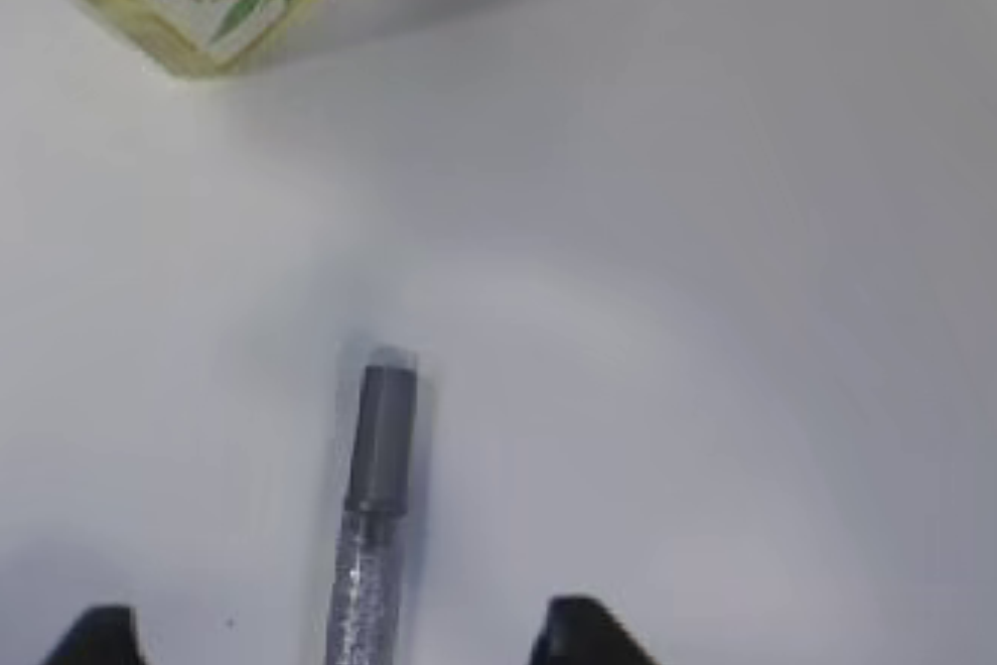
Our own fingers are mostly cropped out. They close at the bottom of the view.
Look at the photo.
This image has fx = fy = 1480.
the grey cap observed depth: 32.4 cm
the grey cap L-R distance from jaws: 1.6 cm right
